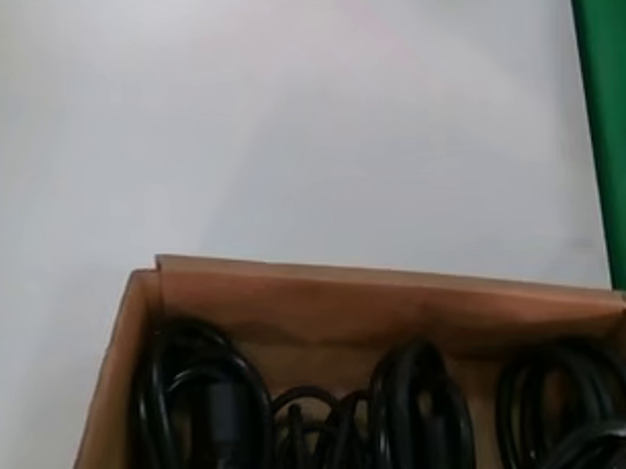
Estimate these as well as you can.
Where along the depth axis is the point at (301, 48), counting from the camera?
16.9 inches
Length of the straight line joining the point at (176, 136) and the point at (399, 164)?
4.3 inches
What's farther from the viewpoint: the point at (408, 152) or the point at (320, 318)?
the point at (408, 152)
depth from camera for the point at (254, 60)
16.6 inches
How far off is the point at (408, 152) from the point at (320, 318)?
4.9 inches
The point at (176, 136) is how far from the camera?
15.3 inches
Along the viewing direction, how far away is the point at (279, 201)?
14.9 inches
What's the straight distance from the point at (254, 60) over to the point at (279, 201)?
3.4 inches
